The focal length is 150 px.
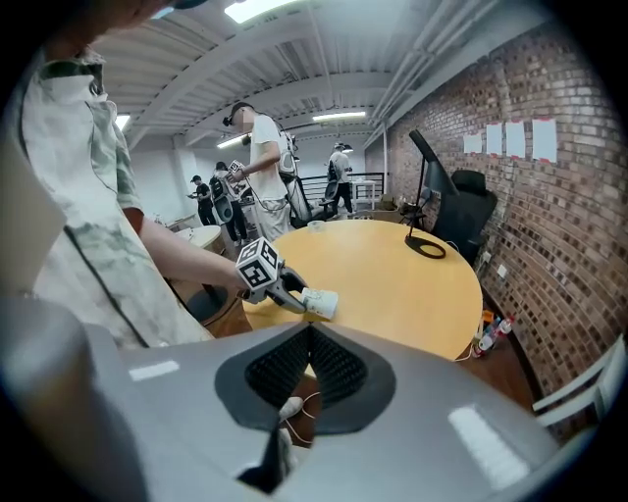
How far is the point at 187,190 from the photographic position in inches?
120.00

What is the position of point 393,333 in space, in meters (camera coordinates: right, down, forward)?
(0.186, 0.200, 0.299)

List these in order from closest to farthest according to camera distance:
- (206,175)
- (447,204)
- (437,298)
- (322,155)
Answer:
(437,298) → (447,204) → (206,175) → (322,155)

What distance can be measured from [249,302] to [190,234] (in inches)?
51.39

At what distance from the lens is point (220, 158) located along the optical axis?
12.602ft

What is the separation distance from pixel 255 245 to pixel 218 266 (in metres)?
0.090

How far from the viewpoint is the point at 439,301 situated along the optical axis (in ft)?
1.139

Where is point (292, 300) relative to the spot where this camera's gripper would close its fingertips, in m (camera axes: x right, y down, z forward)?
(-0.043, 0.063, 0.217)

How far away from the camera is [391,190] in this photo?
3682 mm

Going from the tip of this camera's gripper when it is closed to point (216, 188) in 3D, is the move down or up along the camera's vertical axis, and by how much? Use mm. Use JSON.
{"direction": "up", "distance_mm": 1161}

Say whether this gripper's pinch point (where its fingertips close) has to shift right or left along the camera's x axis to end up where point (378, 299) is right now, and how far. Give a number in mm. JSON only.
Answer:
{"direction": "right", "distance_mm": 190}

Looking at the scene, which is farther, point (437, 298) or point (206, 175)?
point (206, 175)

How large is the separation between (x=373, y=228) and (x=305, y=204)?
103.5 cm

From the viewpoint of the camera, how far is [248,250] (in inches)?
11.45

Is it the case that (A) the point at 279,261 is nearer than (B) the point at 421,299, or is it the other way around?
(A) the point at 279,261

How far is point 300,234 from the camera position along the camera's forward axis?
87.7 cm

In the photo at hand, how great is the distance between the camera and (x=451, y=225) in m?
0.996

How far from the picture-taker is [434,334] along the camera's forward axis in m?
0.269

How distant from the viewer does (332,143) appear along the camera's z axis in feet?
14.872

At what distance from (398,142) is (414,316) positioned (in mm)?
3827

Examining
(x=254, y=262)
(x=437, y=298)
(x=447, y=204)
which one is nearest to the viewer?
(x=254, y=262)

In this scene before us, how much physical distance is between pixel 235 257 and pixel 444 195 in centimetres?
289.6

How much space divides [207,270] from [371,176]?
4850 mm

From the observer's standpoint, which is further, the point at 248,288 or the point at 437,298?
the point at 437,298

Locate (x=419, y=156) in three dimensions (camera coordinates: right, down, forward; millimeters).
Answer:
(1821, -1619, 2022)

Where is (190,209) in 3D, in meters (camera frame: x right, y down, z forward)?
(-3.318, -1.067, 3.228)

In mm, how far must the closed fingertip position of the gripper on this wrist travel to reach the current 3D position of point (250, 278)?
207
